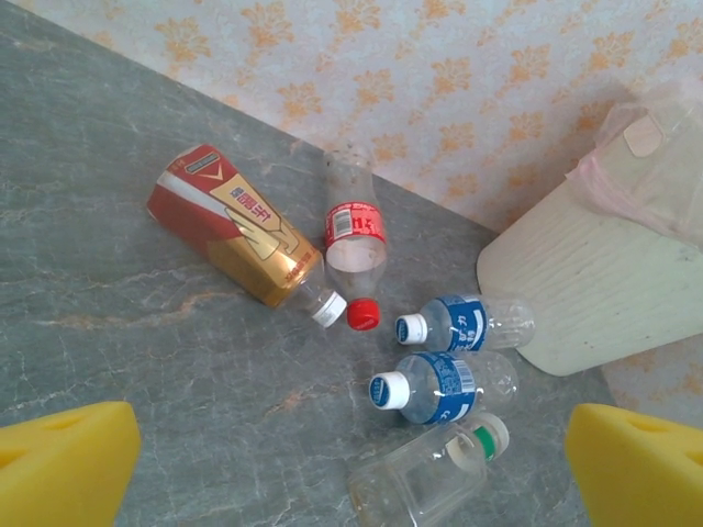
Query: Which way should a wrist camera swing, left or right, to re-center its view from the red-label bottle located at (x=354, y=225) to the brown bottle located at (x=236, y=242)?
Result: left
Query: If the image is cropped to the columns between its left edge and the brown bottle located at (x=236, y=242)'s center, is the red-label bottle located at (x=354, y=225)'s center inside the crop?
Result: no
Query: Reading the photo as a north-up map, which of the red-label bottle located at (x=354, y=225) or the red cap located at (x=364, y=316) would you reach first when walking in from its southern edge?
Result: the red cap
